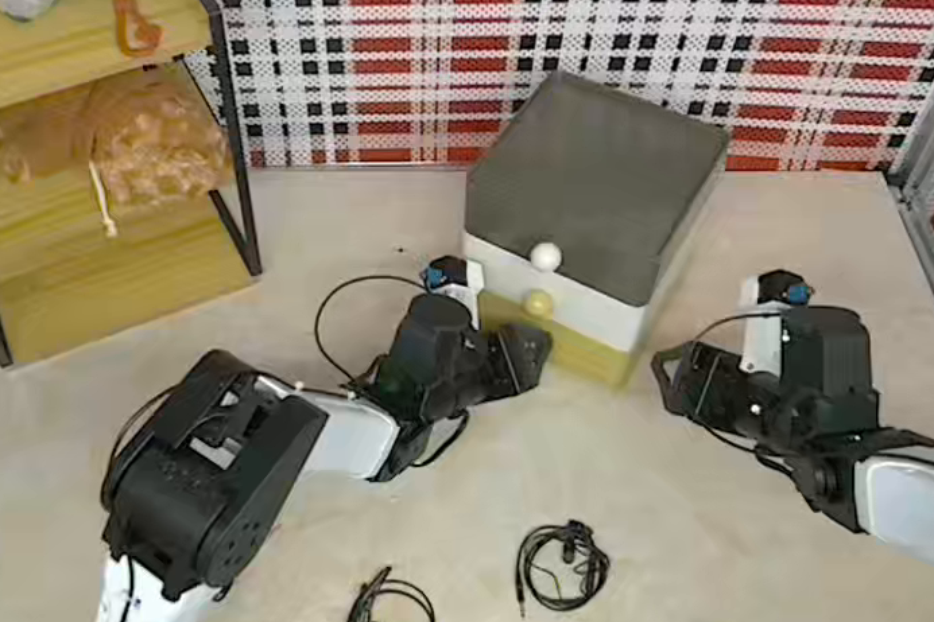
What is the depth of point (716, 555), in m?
0.92
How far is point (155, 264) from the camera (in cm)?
113.7
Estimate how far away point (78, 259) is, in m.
1.14
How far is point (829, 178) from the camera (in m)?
1.29
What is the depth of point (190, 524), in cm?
58.4
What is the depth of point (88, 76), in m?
0.85
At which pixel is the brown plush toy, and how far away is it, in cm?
(147, 139), 89.9 cm
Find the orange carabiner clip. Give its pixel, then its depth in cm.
(150, 39), 87.0 cm
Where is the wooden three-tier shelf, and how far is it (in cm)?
(72, 182), 96.8 cm
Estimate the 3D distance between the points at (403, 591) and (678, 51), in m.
0.69
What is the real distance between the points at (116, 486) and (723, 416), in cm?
51.0
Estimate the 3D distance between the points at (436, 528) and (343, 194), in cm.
48.0
